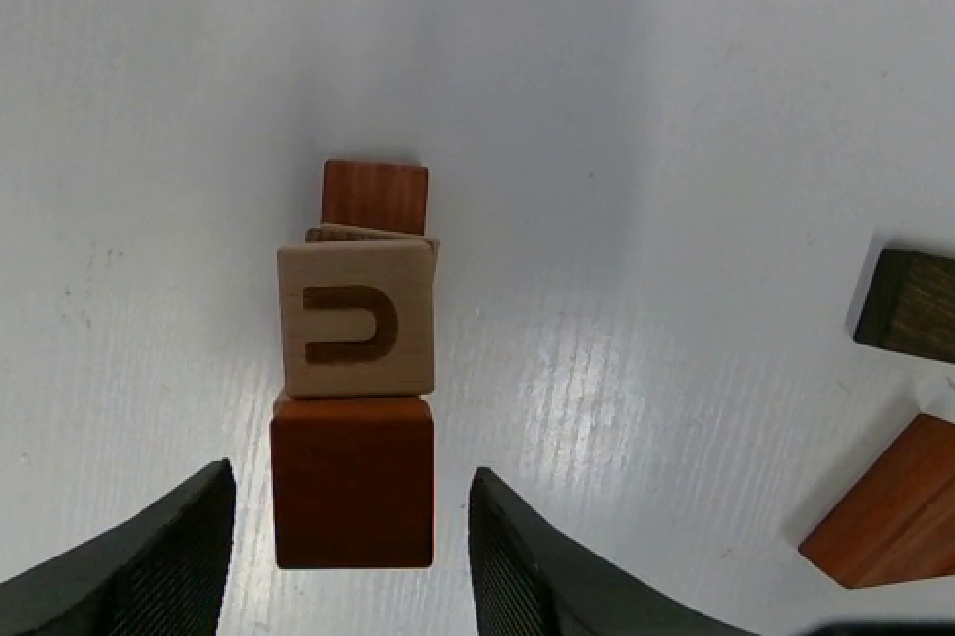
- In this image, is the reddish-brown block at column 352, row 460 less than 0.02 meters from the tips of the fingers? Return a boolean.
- True
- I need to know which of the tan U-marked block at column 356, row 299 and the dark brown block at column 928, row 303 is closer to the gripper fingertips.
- Closer one's the tan U-marked block.
